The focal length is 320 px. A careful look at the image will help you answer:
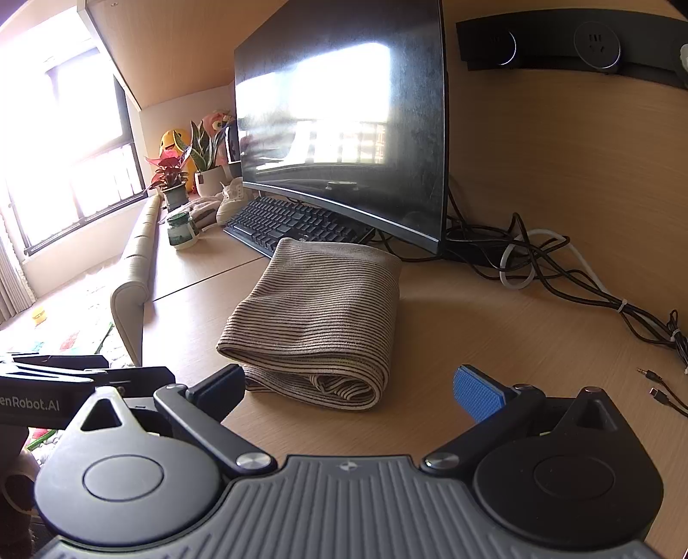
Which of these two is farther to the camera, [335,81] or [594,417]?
[335,81]

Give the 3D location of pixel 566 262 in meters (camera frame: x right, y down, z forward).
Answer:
(0.289, -0.053, 0.366)

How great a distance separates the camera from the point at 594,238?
32.8 centimetres

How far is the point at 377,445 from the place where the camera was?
24.9 cm

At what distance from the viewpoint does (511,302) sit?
0.38m

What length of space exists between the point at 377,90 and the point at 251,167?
1.676 feet

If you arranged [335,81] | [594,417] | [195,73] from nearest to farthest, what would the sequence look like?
[594,417] < [335,81] < [195,73]

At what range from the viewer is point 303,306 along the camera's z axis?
0.30m

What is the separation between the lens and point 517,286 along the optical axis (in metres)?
0.40

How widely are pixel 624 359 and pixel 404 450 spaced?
26.7 cm

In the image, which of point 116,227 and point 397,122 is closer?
point 397,122

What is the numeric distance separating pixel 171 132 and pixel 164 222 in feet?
1.88

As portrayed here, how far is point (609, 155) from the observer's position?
10.46 inches

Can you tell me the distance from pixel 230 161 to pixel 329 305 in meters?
0.99

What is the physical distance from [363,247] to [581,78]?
1.174ft

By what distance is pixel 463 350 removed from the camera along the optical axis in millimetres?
327

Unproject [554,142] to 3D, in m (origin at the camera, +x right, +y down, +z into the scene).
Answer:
(0.263, -0.205, 0.324)

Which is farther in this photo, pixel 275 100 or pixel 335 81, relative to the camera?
pixel 275 100

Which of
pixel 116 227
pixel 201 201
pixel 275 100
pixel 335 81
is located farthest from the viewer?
pixel 116 227

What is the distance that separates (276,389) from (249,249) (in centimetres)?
40.6

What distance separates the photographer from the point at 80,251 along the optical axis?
7.181 feet

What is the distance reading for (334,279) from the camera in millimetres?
328

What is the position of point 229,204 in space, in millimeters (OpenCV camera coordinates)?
(-309, -252, 776)
